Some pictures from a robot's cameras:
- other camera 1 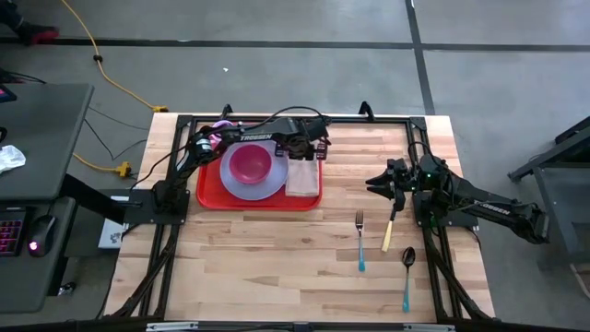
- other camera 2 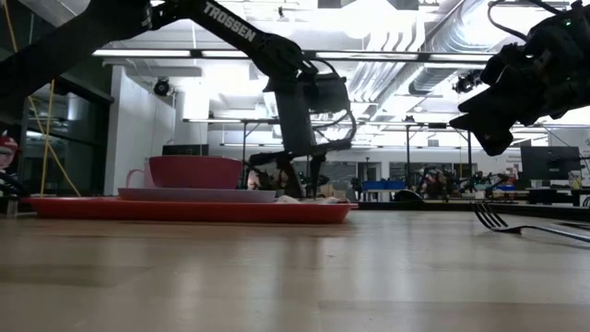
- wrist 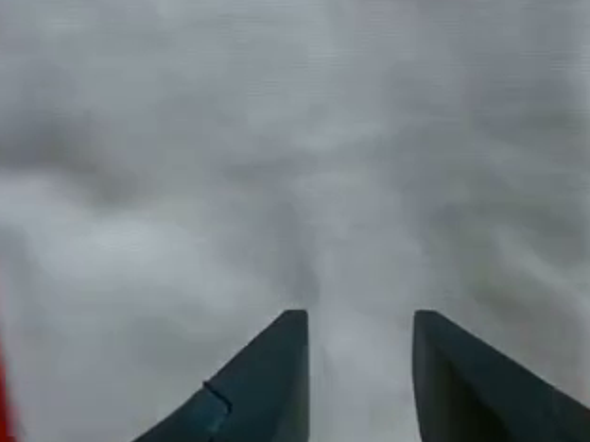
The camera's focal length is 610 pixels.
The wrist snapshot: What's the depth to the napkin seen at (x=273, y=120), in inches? 4.9
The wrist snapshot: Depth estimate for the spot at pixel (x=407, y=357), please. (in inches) 5.3
